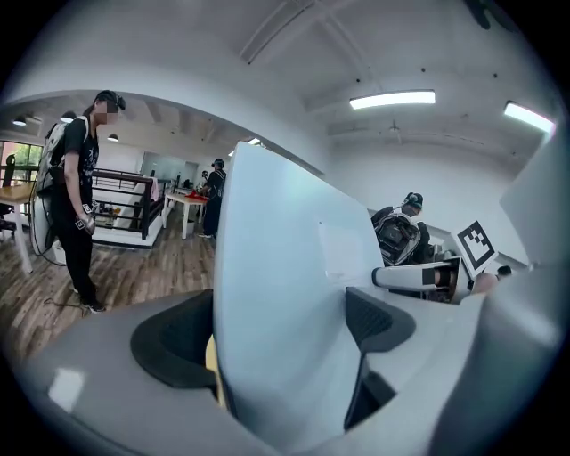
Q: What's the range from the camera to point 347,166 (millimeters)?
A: About 3023 millimeters from the camera.
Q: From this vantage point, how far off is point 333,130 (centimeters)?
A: The depth is 288.8 centimeters.
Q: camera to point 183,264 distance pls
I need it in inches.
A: 61.0 inches or so.
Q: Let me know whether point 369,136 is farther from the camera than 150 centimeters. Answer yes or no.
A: Yes.
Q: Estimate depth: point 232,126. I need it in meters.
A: It's about 1.861 meters away.
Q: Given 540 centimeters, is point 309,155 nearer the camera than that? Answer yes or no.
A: Yes.
